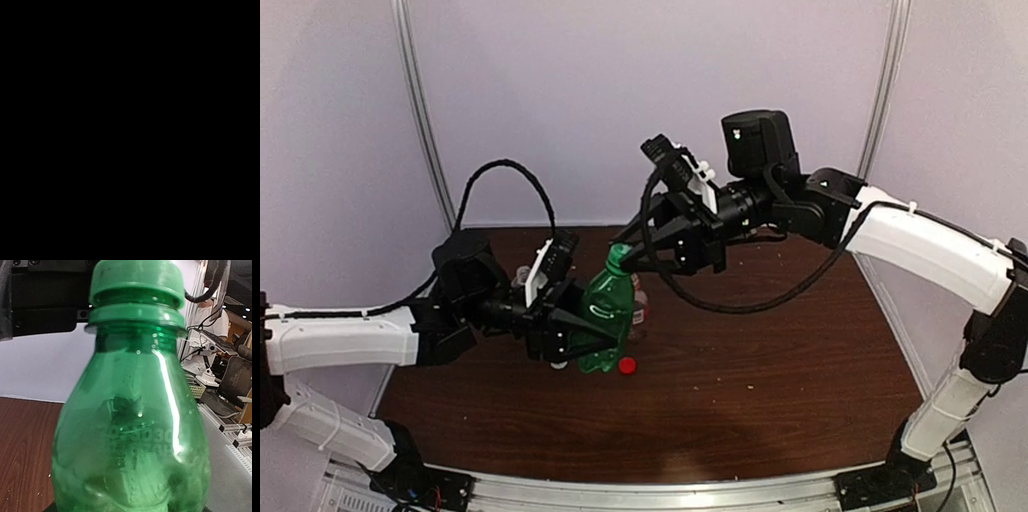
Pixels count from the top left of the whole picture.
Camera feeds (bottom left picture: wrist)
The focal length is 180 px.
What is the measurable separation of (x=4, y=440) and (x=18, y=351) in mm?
366

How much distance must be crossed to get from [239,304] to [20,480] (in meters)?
5.065

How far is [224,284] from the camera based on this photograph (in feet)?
1.740

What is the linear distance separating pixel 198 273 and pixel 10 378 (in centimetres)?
93.4

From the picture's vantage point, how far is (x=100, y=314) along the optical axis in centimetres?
6.1

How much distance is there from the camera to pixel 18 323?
0.344 ft

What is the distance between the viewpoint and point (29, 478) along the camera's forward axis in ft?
1.127

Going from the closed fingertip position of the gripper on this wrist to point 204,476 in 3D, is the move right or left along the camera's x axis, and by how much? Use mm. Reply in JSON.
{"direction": "right", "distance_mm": 30}

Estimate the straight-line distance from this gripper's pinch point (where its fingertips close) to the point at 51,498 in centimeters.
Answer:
34.2

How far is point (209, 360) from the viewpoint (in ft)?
4.225

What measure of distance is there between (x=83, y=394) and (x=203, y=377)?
4.485 feet

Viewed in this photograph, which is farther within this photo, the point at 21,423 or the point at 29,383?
the point at 29,383

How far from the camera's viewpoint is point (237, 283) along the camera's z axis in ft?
11.248

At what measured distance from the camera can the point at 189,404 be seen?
62 mm

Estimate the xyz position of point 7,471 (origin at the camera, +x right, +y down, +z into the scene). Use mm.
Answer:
(-300, 213, 338)

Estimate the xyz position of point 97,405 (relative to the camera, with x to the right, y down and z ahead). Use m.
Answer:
(-0.009, 0.006, 0.057)

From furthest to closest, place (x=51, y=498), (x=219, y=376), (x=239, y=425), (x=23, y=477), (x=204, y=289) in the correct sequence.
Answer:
(x=219, y=376), (x=239, y=425), (x=204, y=289), (x=23, y=477), (x=51, y=498)

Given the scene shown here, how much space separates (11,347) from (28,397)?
22.7cm

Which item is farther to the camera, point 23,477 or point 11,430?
point 11,430

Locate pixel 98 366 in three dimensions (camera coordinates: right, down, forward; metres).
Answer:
(-0.010, -0.007, 0.062)

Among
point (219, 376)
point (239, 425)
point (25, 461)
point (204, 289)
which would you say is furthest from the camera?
point (219, 376)

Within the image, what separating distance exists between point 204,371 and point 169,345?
1373 millimetres

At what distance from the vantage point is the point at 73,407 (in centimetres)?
6.2

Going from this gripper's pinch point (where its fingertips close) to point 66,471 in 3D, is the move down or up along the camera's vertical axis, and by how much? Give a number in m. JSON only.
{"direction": "up", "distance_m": 0.025}

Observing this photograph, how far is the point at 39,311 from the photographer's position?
108mm

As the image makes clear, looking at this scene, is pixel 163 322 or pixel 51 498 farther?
pixel 51 498

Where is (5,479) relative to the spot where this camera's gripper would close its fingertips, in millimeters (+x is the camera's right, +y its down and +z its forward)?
(-294, 168, 226)
